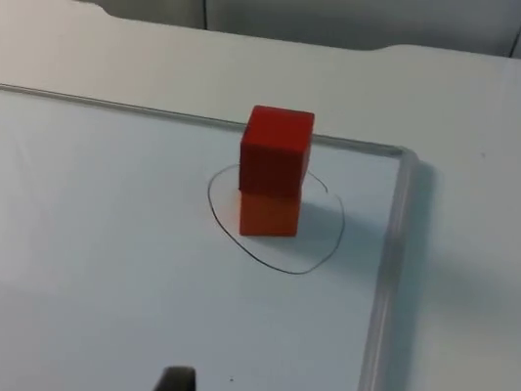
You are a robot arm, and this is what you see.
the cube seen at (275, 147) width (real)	5 centimeters
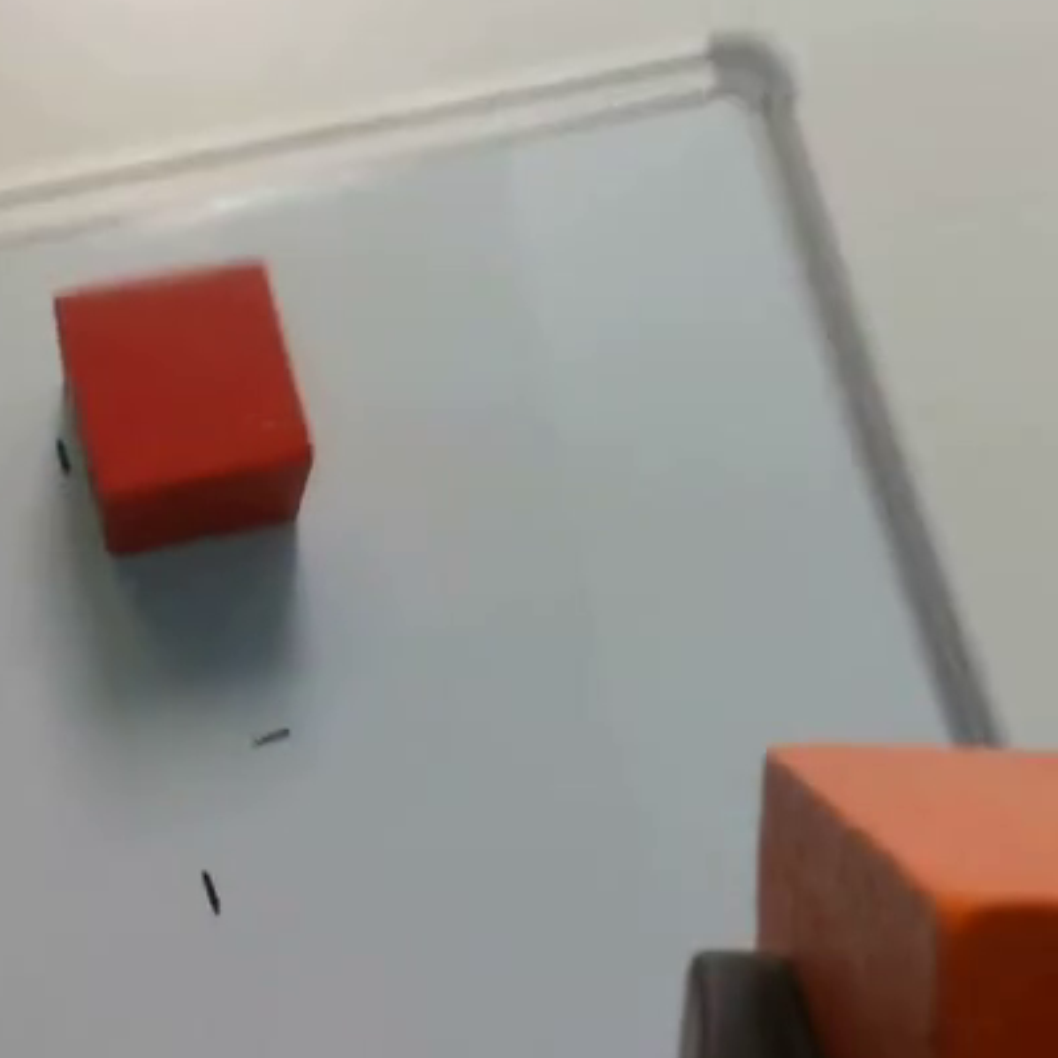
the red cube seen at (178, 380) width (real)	5 centimeters
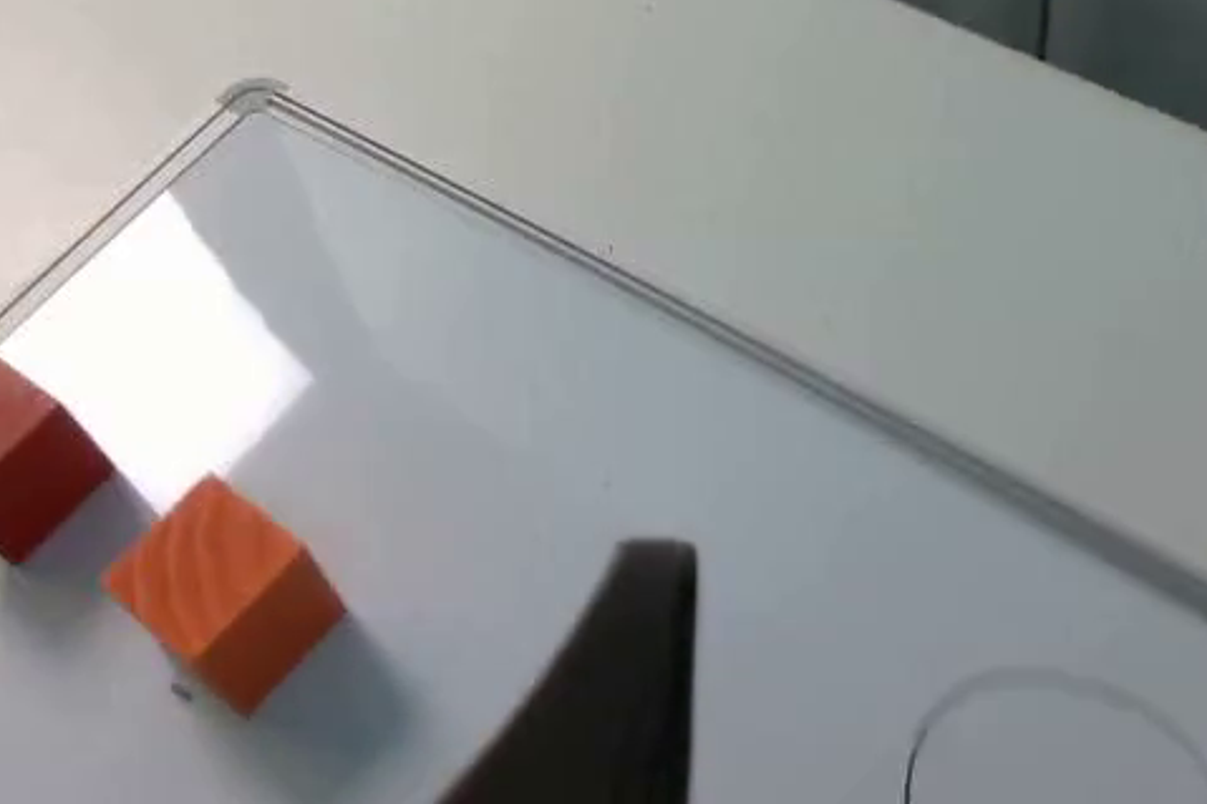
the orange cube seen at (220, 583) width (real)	7 centimeters
